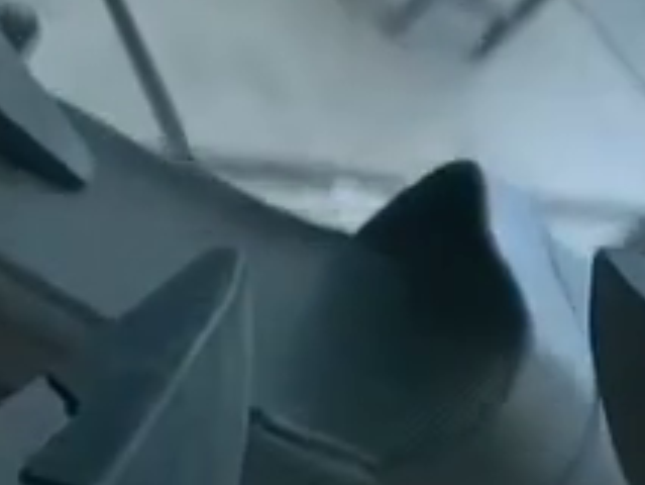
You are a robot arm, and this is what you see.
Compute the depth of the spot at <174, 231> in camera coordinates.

approx. 24.9 centimetres

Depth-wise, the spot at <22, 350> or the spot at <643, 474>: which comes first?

the spot at <643, 474>

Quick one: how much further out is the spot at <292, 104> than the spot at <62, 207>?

approx. 257.6 centimetres

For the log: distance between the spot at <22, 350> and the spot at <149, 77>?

approx. 230.9 centimetres

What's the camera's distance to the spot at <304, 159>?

approx. 267.5 centimetres

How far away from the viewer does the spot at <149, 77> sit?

approx. 245.5 centimetres

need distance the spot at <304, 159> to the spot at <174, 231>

approx. 243.7 centimetres

